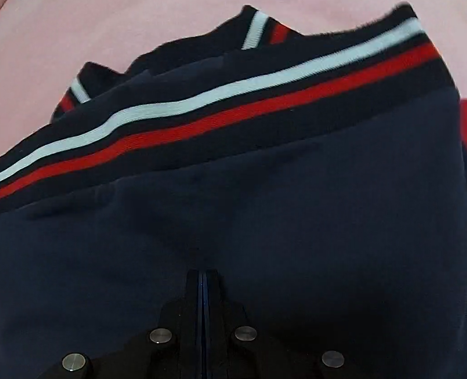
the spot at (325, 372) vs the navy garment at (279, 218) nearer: The spot at (325, 372).
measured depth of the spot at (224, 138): 12.3 cm.
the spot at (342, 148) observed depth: 11.5 cm.
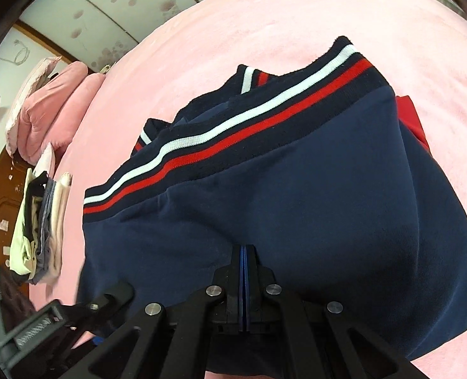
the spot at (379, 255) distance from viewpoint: 7.9 cm.
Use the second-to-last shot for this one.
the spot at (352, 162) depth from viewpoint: 11.2 cm.
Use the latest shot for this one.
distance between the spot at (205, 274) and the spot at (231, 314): 6.0 cm.
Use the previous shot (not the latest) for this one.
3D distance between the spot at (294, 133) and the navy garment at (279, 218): 3.8 cm.
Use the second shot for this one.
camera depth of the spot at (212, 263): 12.4 cm.
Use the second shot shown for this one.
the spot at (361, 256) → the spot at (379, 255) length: 1.1 cm.
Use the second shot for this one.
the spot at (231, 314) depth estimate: 6.5 cm.
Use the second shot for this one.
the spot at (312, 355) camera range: 3.8 cm.
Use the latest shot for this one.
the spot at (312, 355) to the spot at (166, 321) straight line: 5.6 cm.
